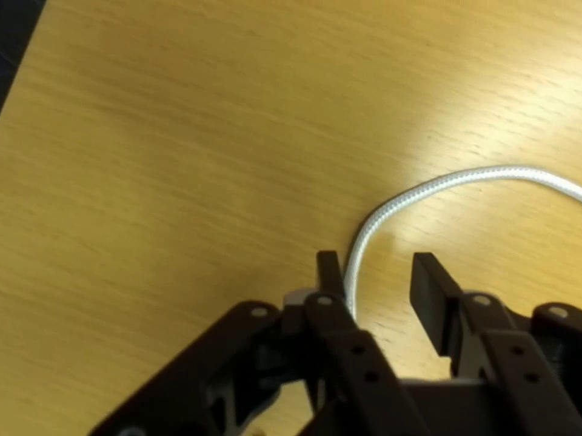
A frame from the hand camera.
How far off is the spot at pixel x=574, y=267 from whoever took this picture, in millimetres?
About 204 mm from the camera.
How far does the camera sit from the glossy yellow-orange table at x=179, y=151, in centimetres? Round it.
The camera is 22 cm from the glossy yellow-orange table at x=179, y=151.
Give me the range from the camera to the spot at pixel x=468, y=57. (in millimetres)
202 mm or so.
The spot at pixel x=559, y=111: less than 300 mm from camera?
Yes.
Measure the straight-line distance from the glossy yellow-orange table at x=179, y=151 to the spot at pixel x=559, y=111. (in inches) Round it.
It comes to 7 in.
